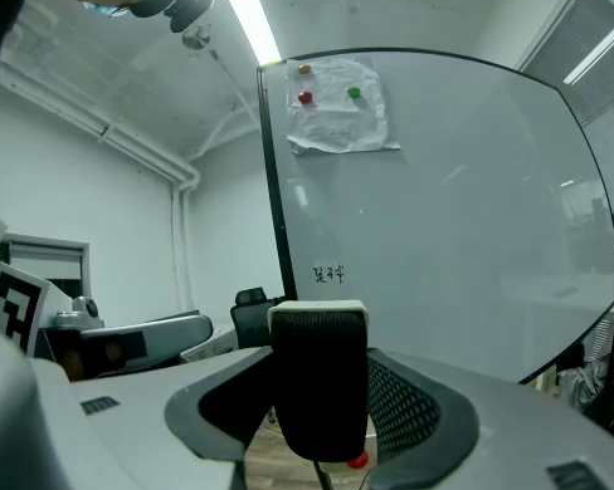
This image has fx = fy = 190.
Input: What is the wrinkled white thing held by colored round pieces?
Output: It is a sheet of paper.
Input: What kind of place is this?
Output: It looks like an indoor office or lab with white walls.
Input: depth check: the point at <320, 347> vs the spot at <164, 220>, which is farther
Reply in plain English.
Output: The spot at <164, 220> is more distant.
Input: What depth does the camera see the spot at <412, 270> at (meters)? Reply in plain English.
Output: Close to 0.29 m.
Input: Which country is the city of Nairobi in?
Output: Kenya
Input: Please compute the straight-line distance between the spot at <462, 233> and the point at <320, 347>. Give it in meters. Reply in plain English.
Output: The distance is about 0.34 m.
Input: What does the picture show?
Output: A wide-angle view past a gripper shows a large whiteboard with a paper pinned to it, in a white-walled room with pipes and ceiling lights.
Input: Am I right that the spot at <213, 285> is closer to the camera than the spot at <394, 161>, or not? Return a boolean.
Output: false
